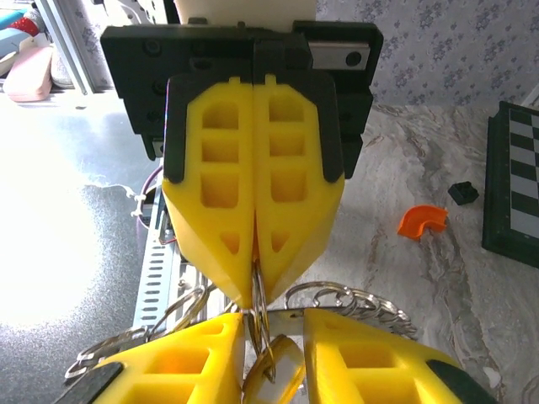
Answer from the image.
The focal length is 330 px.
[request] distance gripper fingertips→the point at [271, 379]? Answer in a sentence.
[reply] The distance from the fingertips to the point at [271, 379] is 1.5 centimetres.
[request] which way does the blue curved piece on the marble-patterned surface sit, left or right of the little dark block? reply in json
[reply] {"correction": "the curved piece is orange, not blue", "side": "left"}
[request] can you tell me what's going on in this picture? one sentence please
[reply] yellow robot gripper fingers are close together around some shiny metal pieces, above a marble-patterned surface with a few small items and a checkered board off to the side.
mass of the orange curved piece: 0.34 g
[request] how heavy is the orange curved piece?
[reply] the orange curved piece has a mass of 0.34 g.
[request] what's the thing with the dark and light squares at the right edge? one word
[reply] checkerboard
